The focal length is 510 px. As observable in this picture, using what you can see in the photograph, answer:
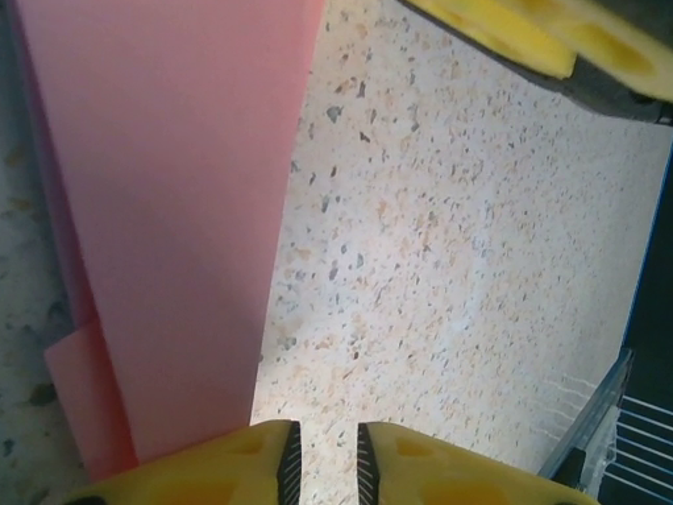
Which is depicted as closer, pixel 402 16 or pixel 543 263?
pixel 402 16

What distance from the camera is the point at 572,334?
332 mm

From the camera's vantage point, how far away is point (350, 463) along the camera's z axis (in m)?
0.143

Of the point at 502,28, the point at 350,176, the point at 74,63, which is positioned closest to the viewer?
the point at 74,63

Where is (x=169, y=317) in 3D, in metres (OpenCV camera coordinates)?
(-0.027, 0.010, 0.081)

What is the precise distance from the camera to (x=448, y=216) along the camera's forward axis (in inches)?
6.07

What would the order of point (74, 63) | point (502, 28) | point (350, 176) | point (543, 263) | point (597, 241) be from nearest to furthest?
1. point (74, 63)
2. point (502, 28)
3. point (350, 176)
4. point (543, 263)
5. point (597, 241)

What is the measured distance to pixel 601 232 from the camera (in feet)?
1.070

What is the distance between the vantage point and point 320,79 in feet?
0.323

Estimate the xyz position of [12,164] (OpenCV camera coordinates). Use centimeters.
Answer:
(-3.9, -1.1, 6.0)

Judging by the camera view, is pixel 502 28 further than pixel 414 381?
No

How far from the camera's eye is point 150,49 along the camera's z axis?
0.069 metres

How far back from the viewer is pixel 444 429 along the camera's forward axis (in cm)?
19.4

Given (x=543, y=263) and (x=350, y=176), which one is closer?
(x=350, y=176)

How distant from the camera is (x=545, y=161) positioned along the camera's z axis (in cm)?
21.1

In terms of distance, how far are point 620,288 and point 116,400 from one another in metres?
0.452

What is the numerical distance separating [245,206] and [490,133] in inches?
4.06

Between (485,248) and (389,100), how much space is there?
0.276 feet

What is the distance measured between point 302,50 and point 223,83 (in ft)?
0.063

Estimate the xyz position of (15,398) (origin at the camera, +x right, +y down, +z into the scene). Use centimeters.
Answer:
(-4.3, 2.0, 6.7)

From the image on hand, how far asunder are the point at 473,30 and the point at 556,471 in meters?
0.407

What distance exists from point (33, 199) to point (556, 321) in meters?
0.281

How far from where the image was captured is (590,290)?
343mm
